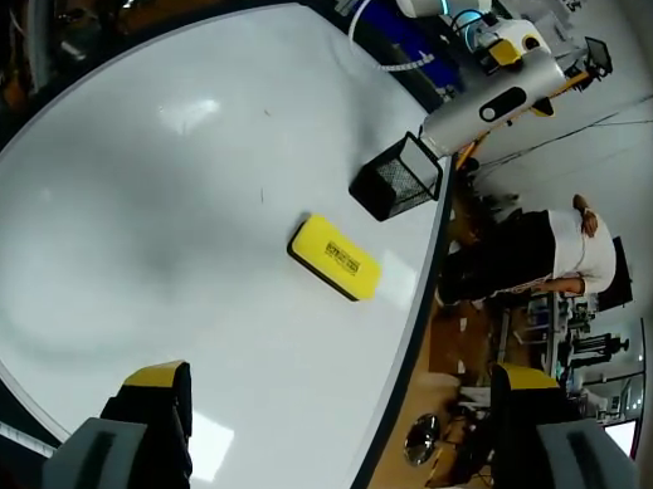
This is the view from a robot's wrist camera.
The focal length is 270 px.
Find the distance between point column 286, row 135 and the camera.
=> 33.1 centimeters.
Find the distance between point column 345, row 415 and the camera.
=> 26.2 centimeters.
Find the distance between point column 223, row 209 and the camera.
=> 25.9 centimeters.
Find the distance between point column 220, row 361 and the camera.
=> 21.5 centimeters.
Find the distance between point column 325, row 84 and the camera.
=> 41.3 centimeters.
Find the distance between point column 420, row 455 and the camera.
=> 120.0 centimeters.
